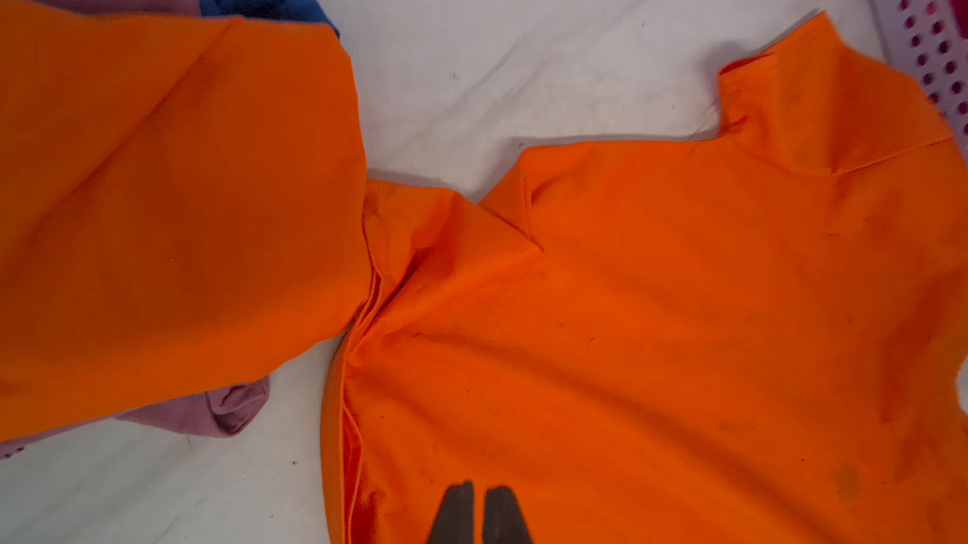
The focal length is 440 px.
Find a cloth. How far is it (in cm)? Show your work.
Location: (151, 158)
Opposite edges: (117, 17), (117, 413)
Size in pixels = 413 - 17 = 396 px
Real size ≈ 15.4 cm
Depth = focal length · real size / size in pixels = 440 · 15.4 / 396 = 17.1 cm
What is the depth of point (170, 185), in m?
0.189
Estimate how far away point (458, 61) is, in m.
0.303
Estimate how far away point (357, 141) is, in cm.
23.6
